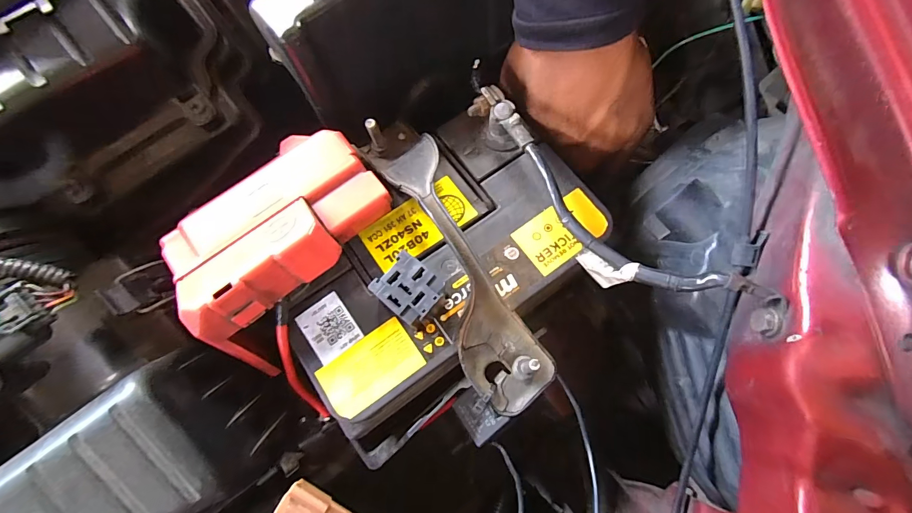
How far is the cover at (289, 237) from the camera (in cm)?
20.6
